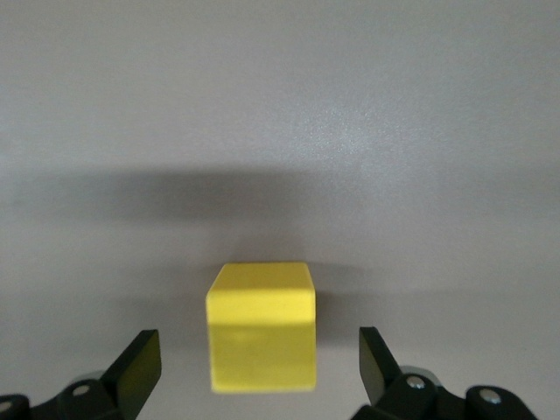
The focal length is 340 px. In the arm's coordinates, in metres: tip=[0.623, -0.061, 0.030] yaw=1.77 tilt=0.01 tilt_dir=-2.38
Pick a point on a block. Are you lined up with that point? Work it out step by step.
Block: pixel (259, 302)
Spot straight below the gripper: (259, 334)
Gap right in the picture ≈ 0.001 m
Gap up in the picture ≈ 0.019 m
Picture right, in the arm's axes = (cos(yaw), sin(yaw)) = (cos(1.77), sin(1.77)) = (-0.198, 0.980)
Picture up, in the arm's axes = (-sin(yaw), cos(yaw)) = (-0.980, -0.198)
Move = gap right · picture right + gap up · picture up = 0.001 · (-0.198, 0.980) + 0.019 · (-0.980, -0.198) = (-0.019, -0.003) m
Target = tip + move = (0.623, -0.061) + (-0.019, -0.003) = (0.604, -0.064) m
Length of the move = √((-0.019)² + (-0.003)²) = 0.019 m
Lined up (within 0.02 m)? 0.019 < 0.02, so yes
